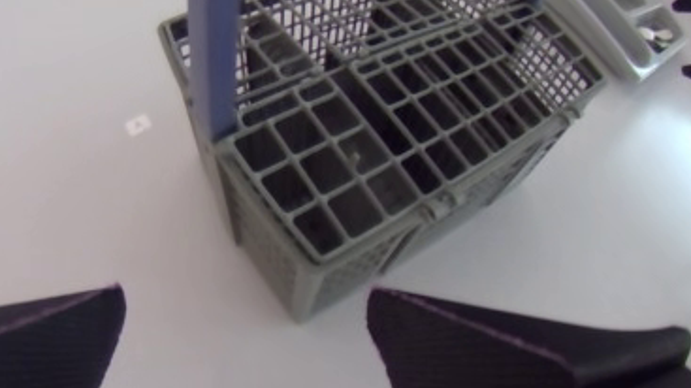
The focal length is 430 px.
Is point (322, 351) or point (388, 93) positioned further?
point (322, 351)

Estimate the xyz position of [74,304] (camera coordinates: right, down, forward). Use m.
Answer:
(-0.052, 0.022, 0.070)

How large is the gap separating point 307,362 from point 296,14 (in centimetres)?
19.3

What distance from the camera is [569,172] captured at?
1.106ft

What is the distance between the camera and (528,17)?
0.231 m

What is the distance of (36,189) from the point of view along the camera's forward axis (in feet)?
0.841

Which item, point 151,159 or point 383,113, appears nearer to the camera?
point 383,113

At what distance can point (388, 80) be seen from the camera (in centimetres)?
18.7

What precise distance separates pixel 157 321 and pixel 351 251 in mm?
154

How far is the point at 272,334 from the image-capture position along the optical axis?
0.242 m

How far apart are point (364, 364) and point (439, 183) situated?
0.131 m

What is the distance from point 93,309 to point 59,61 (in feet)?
1.153

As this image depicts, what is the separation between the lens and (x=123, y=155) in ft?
0.922

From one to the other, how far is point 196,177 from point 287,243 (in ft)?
0.532

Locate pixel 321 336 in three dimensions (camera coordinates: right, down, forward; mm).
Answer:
(-12, 85, 246)

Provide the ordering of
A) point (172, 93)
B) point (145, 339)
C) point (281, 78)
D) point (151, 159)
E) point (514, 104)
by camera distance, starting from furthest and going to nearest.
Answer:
point (172, 93)
point (151, 159)
point (145, 339)
point (514, 104)
point (281, 78)

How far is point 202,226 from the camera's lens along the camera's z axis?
0.266m

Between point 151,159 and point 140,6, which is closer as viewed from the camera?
point 151,159

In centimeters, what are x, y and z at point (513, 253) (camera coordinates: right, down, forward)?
(12.3, 4.2, 29.2)

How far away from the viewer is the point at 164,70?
0.324 m

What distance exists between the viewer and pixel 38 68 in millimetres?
310

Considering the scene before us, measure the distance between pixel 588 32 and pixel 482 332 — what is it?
49.2 cm

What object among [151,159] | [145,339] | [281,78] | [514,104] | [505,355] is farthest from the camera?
[151,159]
